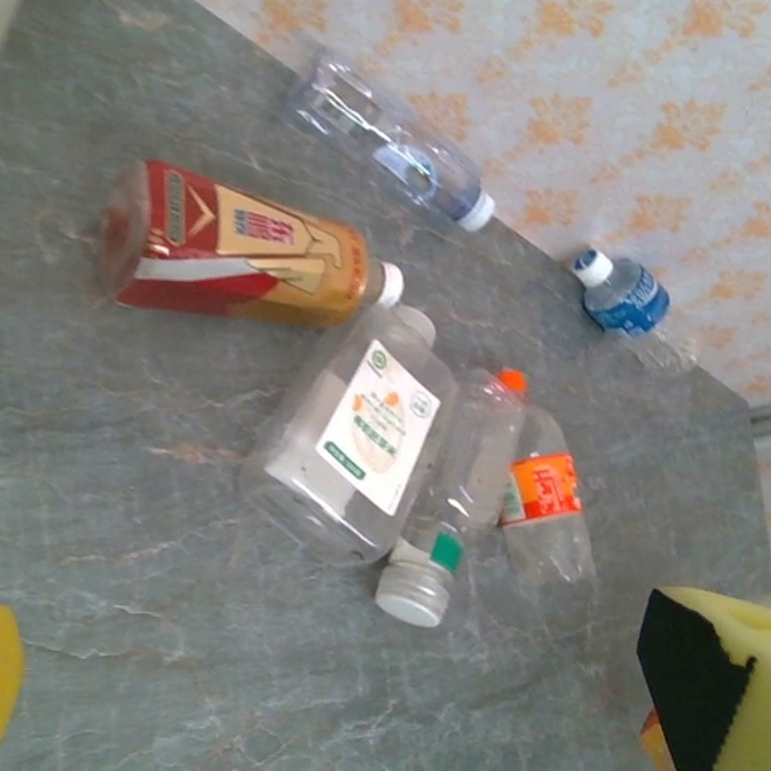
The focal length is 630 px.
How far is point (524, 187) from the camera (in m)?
0.555
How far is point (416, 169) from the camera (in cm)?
48.6
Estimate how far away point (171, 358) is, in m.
0.351
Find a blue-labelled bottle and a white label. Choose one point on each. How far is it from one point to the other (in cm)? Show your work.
Blue-labelled bottle: pixel (365, 121), depth ≈ 44.5 cm
White label: pixel (371, 440), depth ≈ 35.1 cm
Gap in the image plane ≈ 21.8 cm
Depth gap = 44.5 - 35.1 = 9.4 cm
Total distance = sqrt(gap in the image plane^2 + depth gap^2) = sqrt(21.8^2 + 9.4^2) = 23.7 cm
